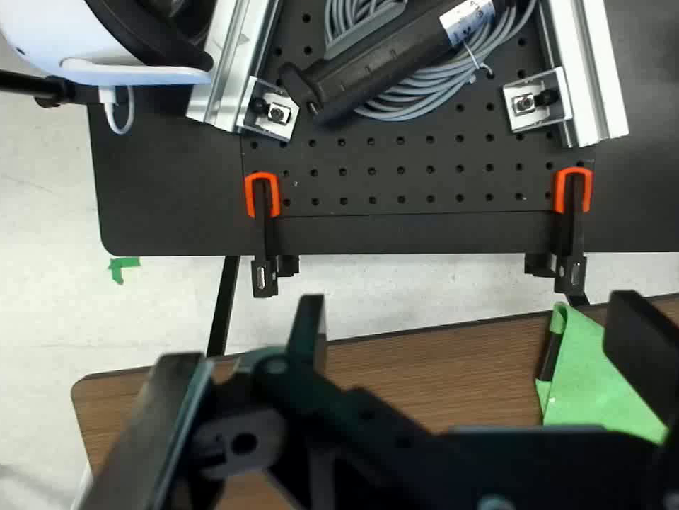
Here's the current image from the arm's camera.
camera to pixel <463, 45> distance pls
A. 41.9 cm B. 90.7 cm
A.
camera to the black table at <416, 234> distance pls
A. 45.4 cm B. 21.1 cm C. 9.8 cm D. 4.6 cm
A.
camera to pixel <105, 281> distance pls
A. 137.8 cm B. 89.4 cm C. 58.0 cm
A.
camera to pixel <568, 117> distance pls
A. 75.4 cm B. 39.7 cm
B.
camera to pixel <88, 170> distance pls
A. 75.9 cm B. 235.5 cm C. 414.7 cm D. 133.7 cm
D.
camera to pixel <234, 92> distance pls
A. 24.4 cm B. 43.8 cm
B.
